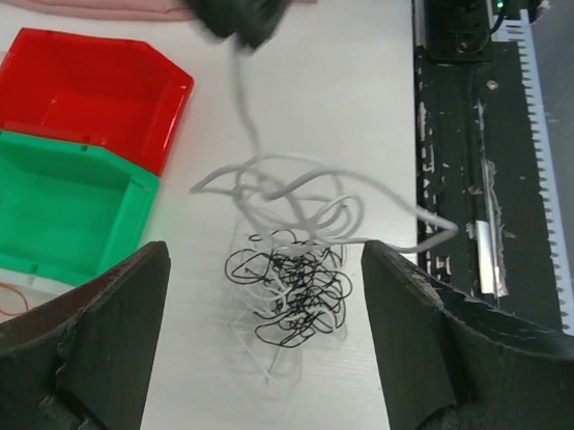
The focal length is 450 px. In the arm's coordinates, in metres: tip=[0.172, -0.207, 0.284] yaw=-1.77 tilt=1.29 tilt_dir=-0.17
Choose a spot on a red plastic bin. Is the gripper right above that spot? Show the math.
Red plastic bin: pixel (84, 89)
Where the gripper would land: (299, 334)
Offset right in the picture ≈ -0.239 m
Offset up in the picture ≈ 0.273 m
Picture right, in the arm's axes = (cos(yaw), sin(yaw)) = (cos(-1.77), sin(-1.77)) = (-0.198, -0.980)
Picture up, in the arm's axes = (-sin(yaw), cos(yaw)) = (0.980, -0.198)
Move = offset right × picture right + offset up × picture up = -0.239 × (-0.198, -0.980) + 0.273 × (0.980, -0.198) = (0.315, 0.180) m
Target = tip + move = (0.172, -0.207) + (0.315, 0.180) = (0.487, -0.027) m
Length of the move = √(0.315² + 0.180²) = 0.363 m
Lined up (within 0.02 m)? 0.363 ≥ 0.02, so no
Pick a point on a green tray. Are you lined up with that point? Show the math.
Green tray: pixel (35, 210)
Where the gripper would land: (299, 334)
Offset right in the picture ≈ -0.269 m
Offset up in the picture ≈ 0.126 m
Picture right, in the arm's axes = (cos(yaw), sin(yaw)) = (cos(-1.77), sin(-1.77)) = (-0.198, -0.980)
Picture up, in the arm's axes = (-sin(yaw), cos(yaw)) = (0.980, -0.198)
Move = offset right × picture right + offset up × picture up = -0.269 × (-0.198, -0.980) + 0.126 × (0.980, -0.198) = (0.177, 0.239) m
Target = tip + move = (0.172, -0.207) + (0.177, 0.239) = (0.349, 0.032) m
Length of the move = √(0.177² + 0.239²) = 0.297 m
Lined up (within 0.02 m)? 0.297 ≥ 0.02, so no
